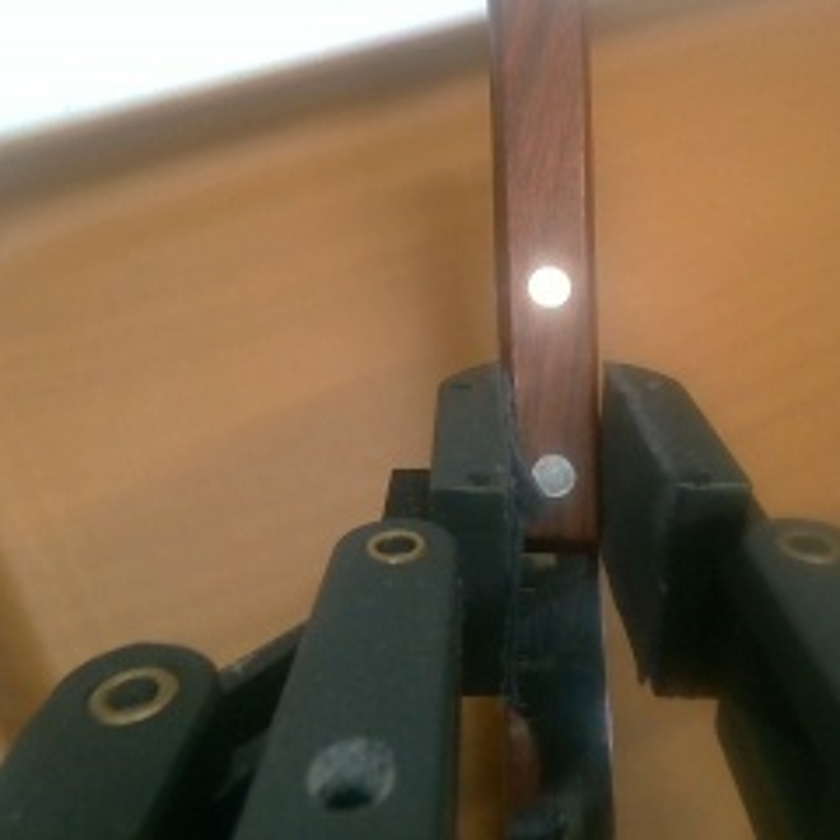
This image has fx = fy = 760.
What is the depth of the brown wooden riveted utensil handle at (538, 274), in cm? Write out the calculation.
Actual size ≈ 1.2 cm
Edges: (497, 276), (588, 273)
Size in pixels = √((588 − 497)² + (276 − 273)²) = 91 px
Depth = focal length × actual size ÷ size in pixels = 760 × 1.2 ÷ 91 = 10.0 cm
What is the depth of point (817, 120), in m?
0.192
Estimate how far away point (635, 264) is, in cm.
16.2
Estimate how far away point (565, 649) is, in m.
0.090
